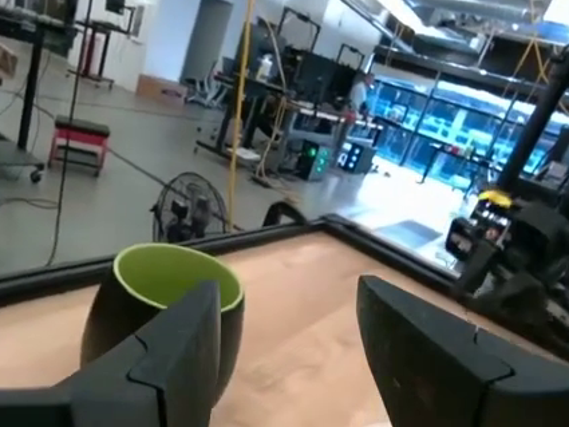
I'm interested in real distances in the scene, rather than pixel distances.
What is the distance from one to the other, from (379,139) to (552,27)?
6.155 feet

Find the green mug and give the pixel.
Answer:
(165, 297)

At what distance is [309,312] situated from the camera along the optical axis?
52.3 cm

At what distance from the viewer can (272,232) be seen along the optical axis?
693 millimetres

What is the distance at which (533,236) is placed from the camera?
0.519 metres

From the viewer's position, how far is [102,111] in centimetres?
473.7

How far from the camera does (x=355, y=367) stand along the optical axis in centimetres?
44.5

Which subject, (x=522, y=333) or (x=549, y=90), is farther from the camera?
(x=549, y=90)

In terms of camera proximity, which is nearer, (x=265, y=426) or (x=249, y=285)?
(x=265, y=426)

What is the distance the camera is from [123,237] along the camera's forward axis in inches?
94.79

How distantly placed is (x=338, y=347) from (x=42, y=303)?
0.297 m

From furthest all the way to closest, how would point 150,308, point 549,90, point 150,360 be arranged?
point 549,90
point 150,308
point 150,360

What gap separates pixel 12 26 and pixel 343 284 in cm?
272.9

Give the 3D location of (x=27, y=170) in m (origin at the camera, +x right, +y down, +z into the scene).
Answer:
(-1.826, -0.305, 2.916)

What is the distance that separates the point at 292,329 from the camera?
47.1cm

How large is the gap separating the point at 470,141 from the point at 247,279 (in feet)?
15.181

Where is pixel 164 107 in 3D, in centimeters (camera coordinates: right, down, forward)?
(-161.0, -140.8, 565.3)

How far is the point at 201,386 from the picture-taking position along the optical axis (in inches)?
3.13
